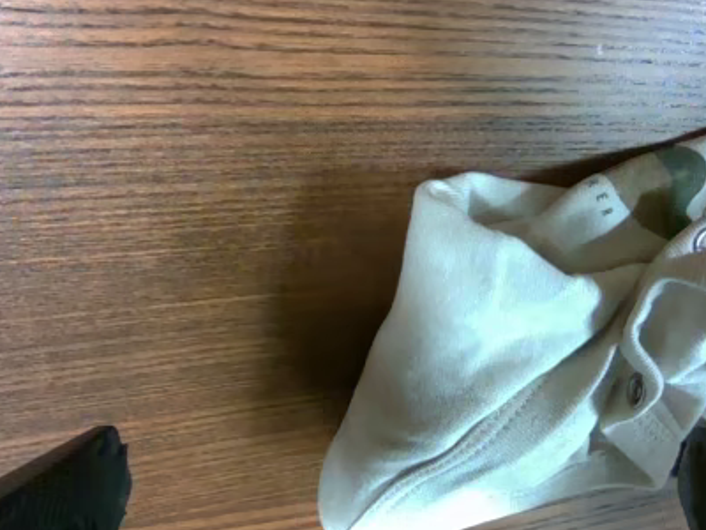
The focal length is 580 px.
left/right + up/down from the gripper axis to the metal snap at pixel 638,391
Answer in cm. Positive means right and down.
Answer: 6.3, 3.0
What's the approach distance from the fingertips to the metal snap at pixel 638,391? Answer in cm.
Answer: 5.3
